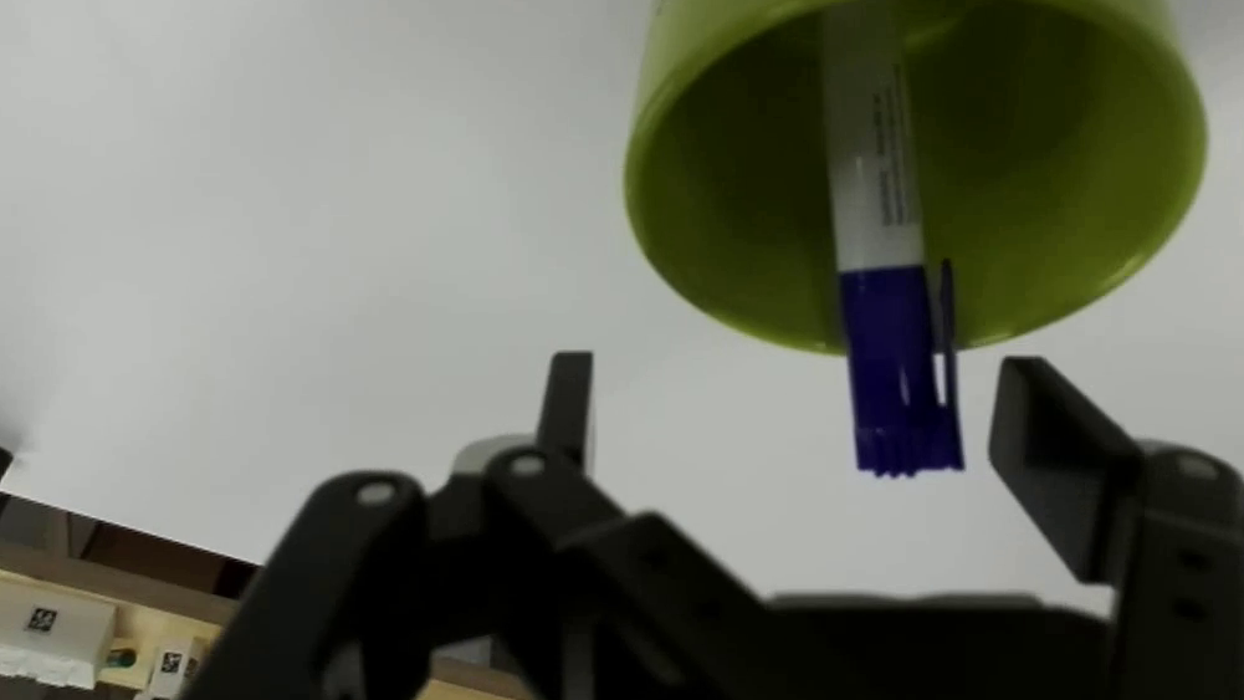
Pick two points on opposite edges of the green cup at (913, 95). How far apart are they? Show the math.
Actual size ~ 8.1 cm
Edge pixels: (639, 95), (1198, 95)
Apparent size = 1198 - 639 = 559 px
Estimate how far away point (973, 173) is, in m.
0.194
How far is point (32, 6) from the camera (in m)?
0.256
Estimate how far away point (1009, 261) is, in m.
0.178
